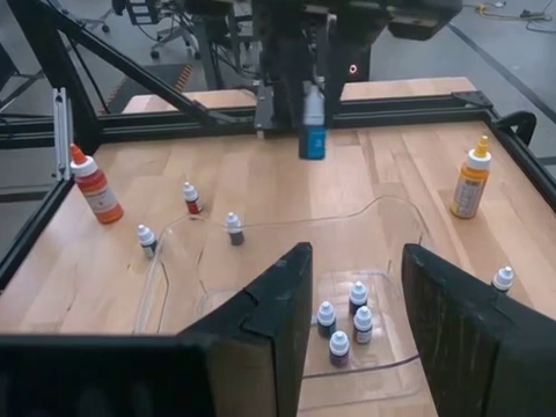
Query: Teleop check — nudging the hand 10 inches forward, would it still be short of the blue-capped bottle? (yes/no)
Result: No
